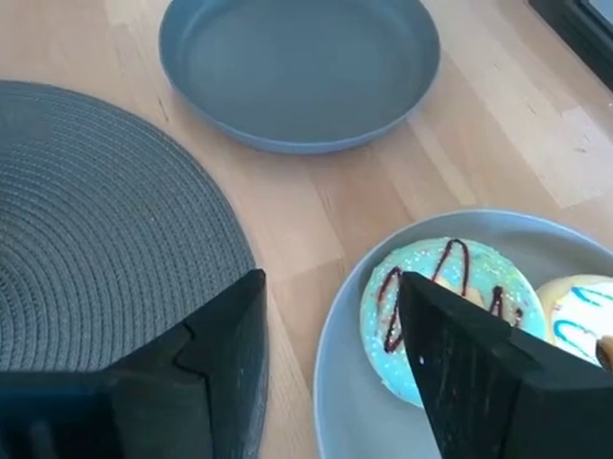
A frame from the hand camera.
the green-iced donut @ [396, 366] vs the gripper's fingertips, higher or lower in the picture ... lower
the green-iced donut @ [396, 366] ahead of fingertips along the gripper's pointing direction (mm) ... 55
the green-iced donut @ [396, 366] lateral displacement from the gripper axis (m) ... 0.033 right
